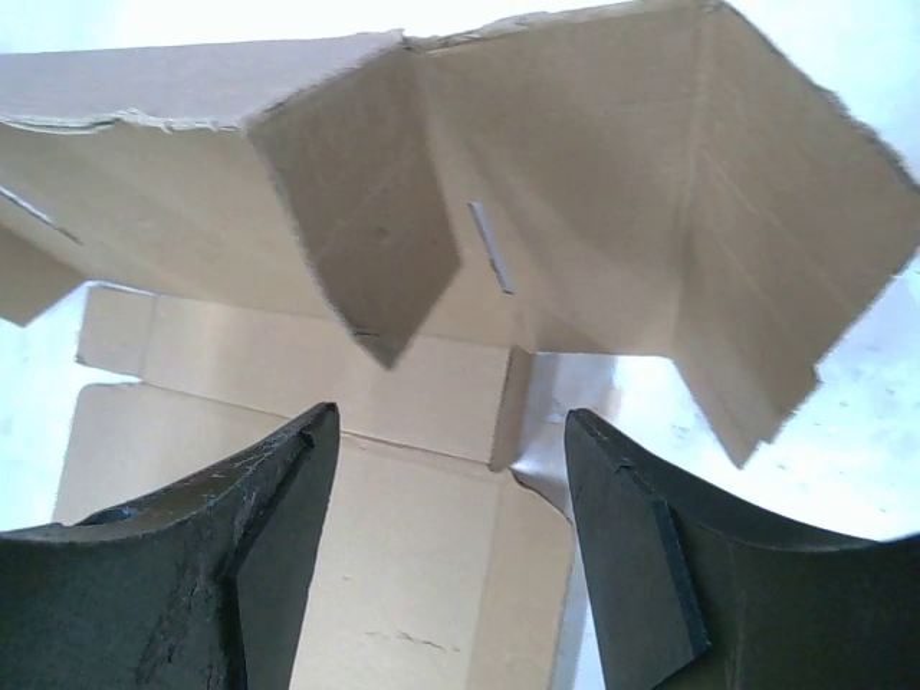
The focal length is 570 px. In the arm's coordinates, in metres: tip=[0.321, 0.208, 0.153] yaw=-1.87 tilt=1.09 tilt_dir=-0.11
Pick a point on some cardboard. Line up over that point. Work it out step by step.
Cardboard: pixel (682, 204)
Going straight down, the gripper lands at: (545, 439)
Error right in the image ≈ 0.063 m
Error up in the image ≈ 0.062 m
Image right, in the arm's axes = (cos(yaw), sin(yaw)) = (cos(-1.87), sin(-1.87)) = (-0.295, -0.956)
Image up, in the arm's axes = (-sin(yaw), cos(yaw)) = (0.956, -0.295)
Move = error right · image right + error up · image up = 0.063 · (-0.295, -0.956) + 0.062 · (0.956, -0.295) = (0.041, -0.079) m
Target = tip + move = (0.321, 0.208) + (0.041, -0.079) = (0.362, 0.129) m
Distance to move = √(0.041² + (-0.079)²) = 0.089 m
Lined up to begin with (within 0.02 m)? 0.089 ≥ 0.02, so no
